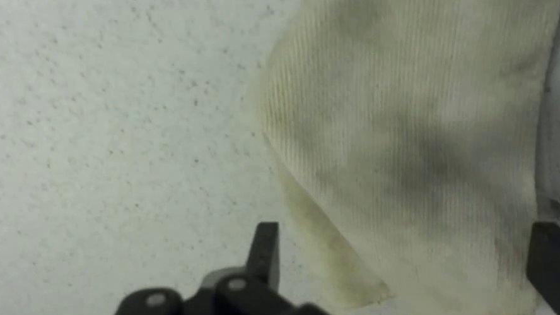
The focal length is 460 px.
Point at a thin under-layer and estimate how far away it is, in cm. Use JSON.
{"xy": [342, 259], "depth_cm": 27.8}
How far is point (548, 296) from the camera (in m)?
0.146
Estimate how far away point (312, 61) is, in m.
0.213
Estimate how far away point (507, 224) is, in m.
0.233
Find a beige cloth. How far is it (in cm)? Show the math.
Position in the image: (423, 114)
Opposite edges: (258, 115), (536, 147)
Size in pixels = √((536 - 258)² + (147 - 115)²) = 280 px
Physical size ≈ 13.6 cm
Depth = focal length × physical size / size in pixels = 460 × 13.6 / 280 = 22.3 cm
